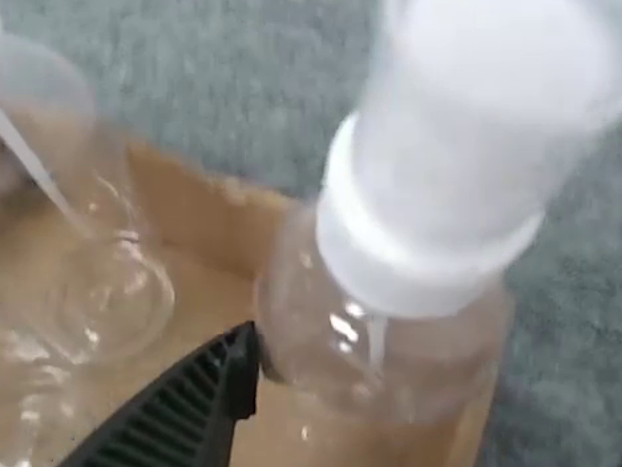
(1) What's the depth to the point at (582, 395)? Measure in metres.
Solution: 0.177 metres.
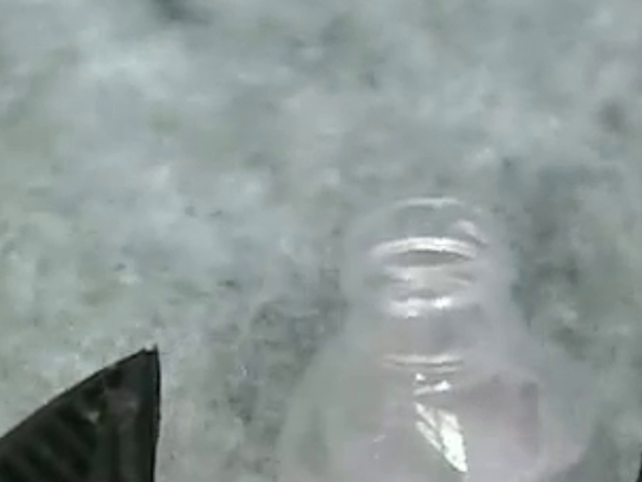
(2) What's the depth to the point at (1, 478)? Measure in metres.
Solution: 0.102 metres.
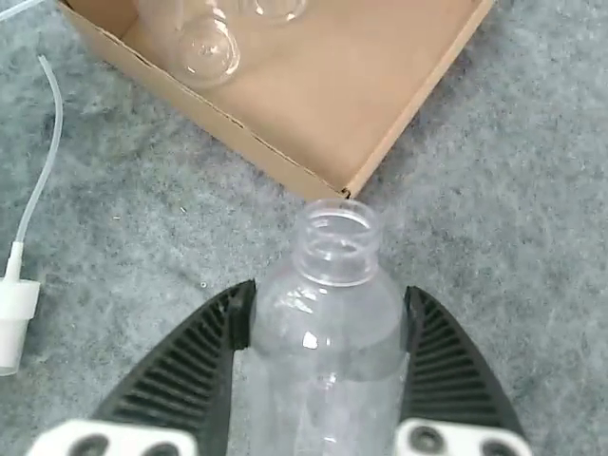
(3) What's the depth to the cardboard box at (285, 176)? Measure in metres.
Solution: 0.197 metres.
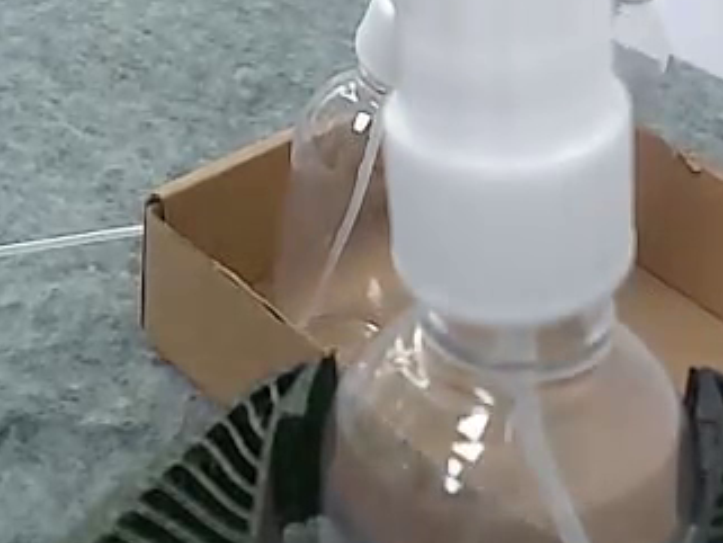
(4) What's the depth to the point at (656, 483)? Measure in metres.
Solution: 0.108 metres.
